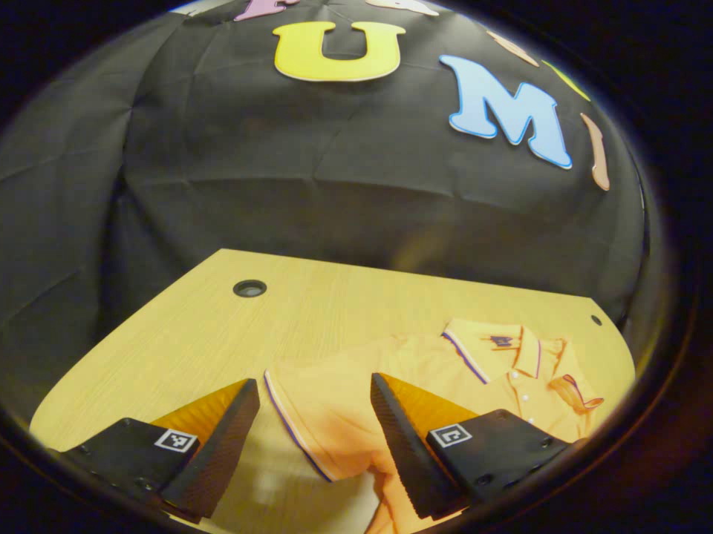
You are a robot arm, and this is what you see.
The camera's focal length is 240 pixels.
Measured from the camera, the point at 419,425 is 3 in away.
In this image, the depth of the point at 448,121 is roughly 17 in.
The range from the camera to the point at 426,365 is 10 in.
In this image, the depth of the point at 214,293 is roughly 13 in.
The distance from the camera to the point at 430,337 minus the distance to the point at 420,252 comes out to -9 in.
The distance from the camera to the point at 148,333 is 8 in.
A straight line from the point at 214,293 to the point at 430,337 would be 13 in long.
